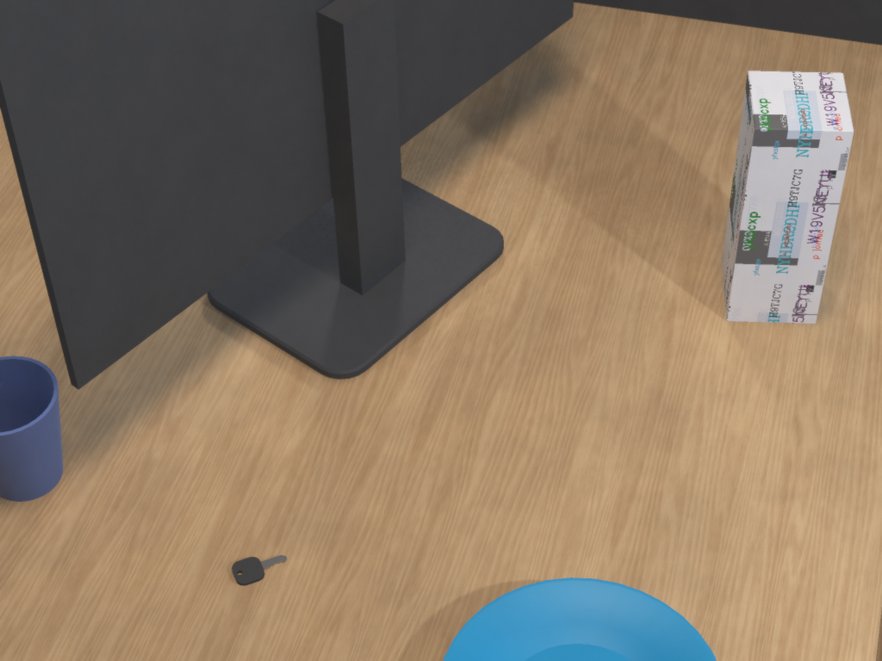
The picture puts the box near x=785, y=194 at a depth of 4.2ft.
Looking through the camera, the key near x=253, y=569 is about 3.9ft away.
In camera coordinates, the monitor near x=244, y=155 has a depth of 4.0ft.
